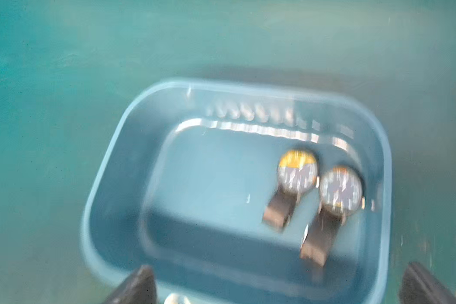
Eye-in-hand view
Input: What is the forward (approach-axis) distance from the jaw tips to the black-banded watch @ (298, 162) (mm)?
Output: 178
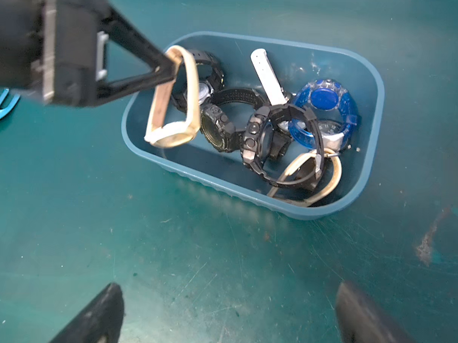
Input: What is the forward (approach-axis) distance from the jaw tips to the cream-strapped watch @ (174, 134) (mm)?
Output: 156
